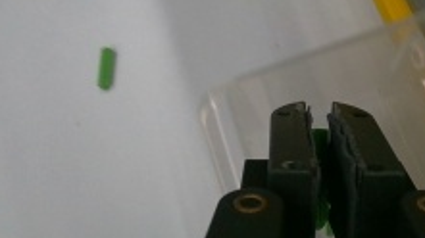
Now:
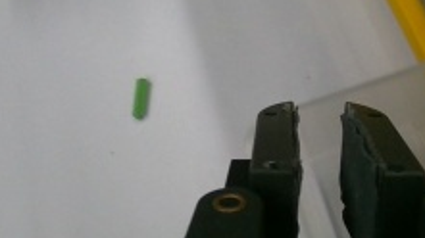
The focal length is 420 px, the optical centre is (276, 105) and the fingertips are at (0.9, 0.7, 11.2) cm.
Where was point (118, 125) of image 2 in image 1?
[83, 97]
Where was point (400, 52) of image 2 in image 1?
[366, 13]
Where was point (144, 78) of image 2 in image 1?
[109, 48]
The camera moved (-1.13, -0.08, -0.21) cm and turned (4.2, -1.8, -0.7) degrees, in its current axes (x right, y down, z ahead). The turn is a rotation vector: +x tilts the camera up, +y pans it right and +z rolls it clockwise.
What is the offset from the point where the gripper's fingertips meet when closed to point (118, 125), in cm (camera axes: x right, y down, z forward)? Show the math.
Same point in image 1: (83, 97)
Lens distortion: small
Corrected for the turn = (83, 97) rotated by (-4.2, 1.8, 0.7) degrees = (98, 125)
Disparity in x = 98 − 118 = -20 px
Pixels from centre = 98 − 276 = -178 px
Depth = (focal length × move right − pixels from centre × move ahead) / disparity = (420 × (-1.13) − (-178) × (-0.21)) / (-20) = (-474.6 − 37.38) / (-20) = -511.98 / (-20) = 25.6 cm
Right of the camera = (x − centre x) × depth / focal length = (118 − 276) × 25.6 / 420 = -9.6 cm
Down from the camera = (y − centre y) × depth / focal length = (125 − 105) × 25.6 / 420 = 1.2 cm
From the fingertips = (right, down, depth) − fingertips = (-9.6, 1.2, 25.6) − (0.9, 0.7, 11.2) = (-10.5, 0.5, 14.4) cm
Between the fingers? no
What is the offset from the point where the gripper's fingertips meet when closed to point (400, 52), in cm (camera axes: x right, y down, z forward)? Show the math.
Same point in image 1: (366, 13)
Lens distortion: small, but the parallax is too slight for a reliable depth
Depth by eye ≈ 25.6 cm
Right of the camera = (x − centre x) × depth / focal length = (400 − 276) × 25.6 / 420 = 7.6 cm
Down from the camera = (y − centre y) × depth / focal length = (52 − 105) × 25.6 / 420 = -3.2 cm
From the fingertips = (right, down, depth) − fingertips = (7.6, -3.2, 25.6) − (0.9, 0.7, 11.2) = (6.7, -3.9, 14.4) cm
Between the fingers? no
